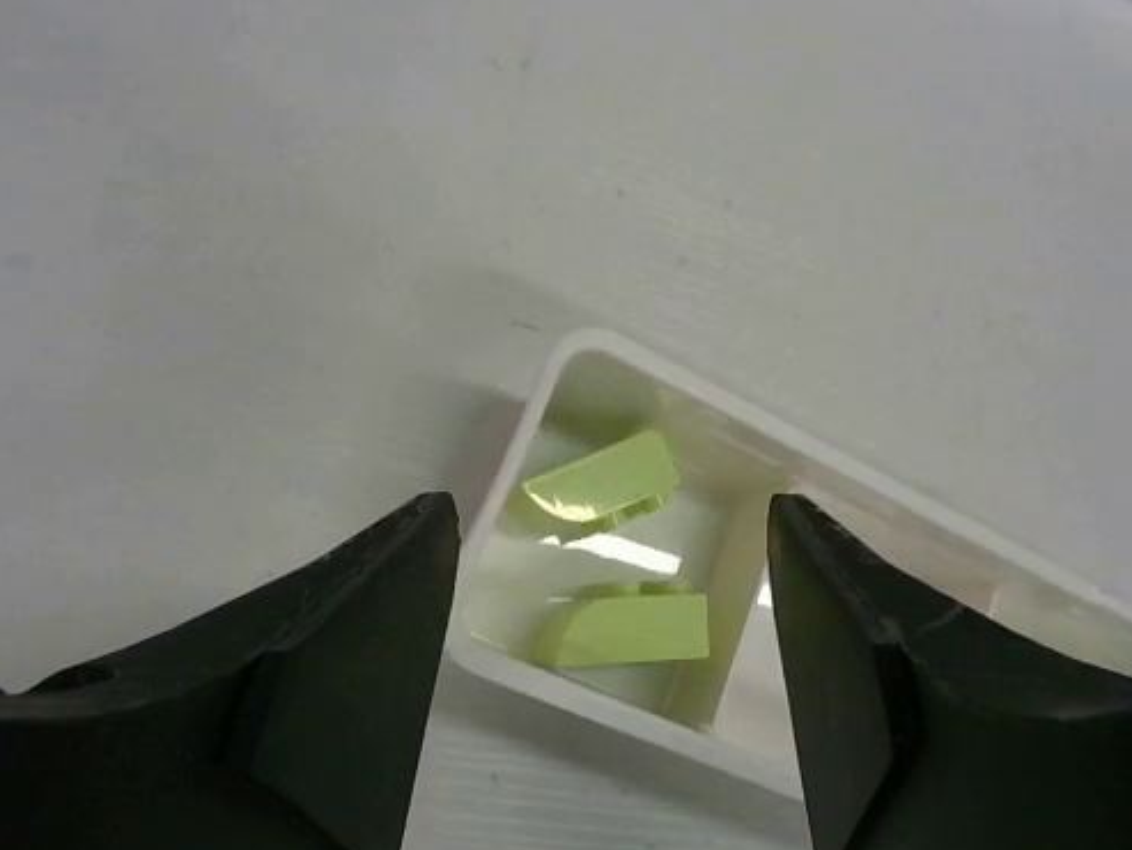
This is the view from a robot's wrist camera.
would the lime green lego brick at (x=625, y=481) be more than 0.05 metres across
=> No.
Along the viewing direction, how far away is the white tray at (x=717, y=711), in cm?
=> Estimated at 26.5 centimetres.
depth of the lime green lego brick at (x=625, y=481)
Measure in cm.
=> The lime green lego brick at (x=625, y=481) sits about 27.4 centimetres away.
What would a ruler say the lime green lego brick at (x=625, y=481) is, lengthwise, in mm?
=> Around 43 millimetres, longest side.
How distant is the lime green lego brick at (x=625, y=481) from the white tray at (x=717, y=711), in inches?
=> The distance is about 2.9 inches.
